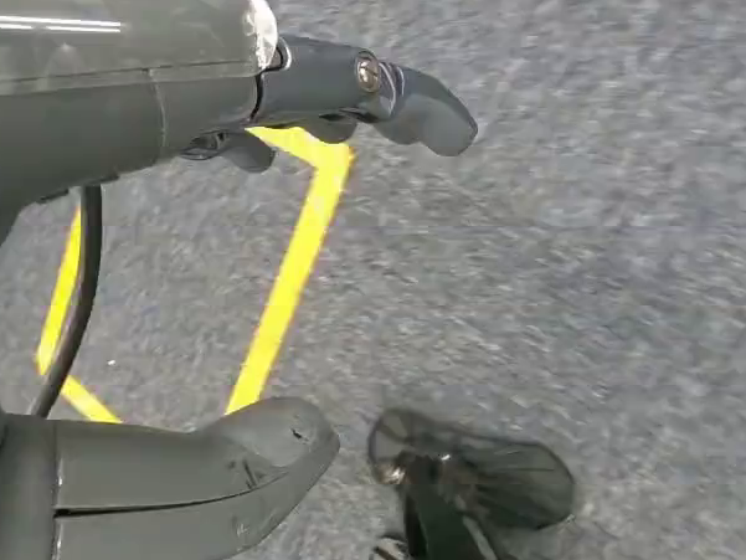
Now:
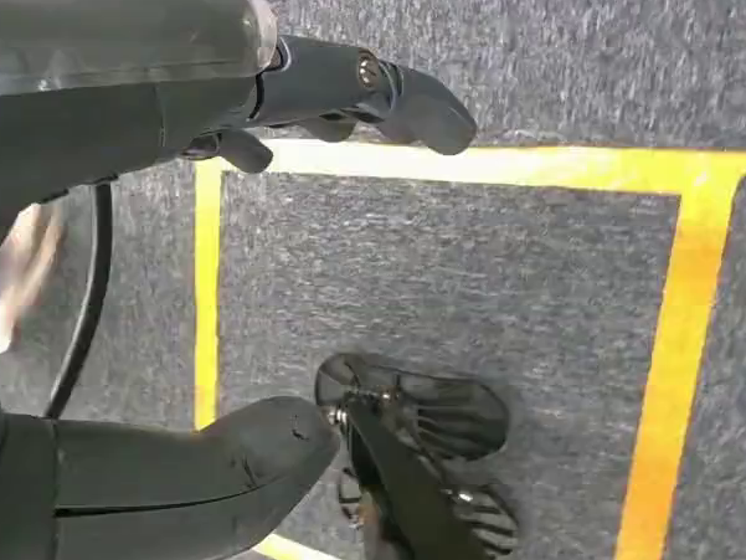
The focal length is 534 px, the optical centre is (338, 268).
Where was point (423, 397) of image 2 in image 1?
[483, 460]
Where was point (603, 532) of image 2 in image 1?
out of view
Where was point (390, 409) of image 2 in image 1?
[447, 471]
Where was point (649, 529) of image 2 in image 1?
out of view
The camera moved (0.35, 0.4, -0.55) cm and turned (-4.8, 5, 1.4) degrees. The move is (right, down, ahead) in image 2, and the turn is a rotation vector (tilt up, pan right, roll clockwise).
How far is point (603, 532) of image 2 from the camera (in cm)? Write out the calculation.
Match in image 1: out of view, so can't triangulate
Estimated depth: about 26.5 cm
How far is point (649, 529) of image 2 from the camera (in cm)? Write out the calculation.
Match in image 1: out of view, so can't triangulate
Estimated depth: about 25.3 cm
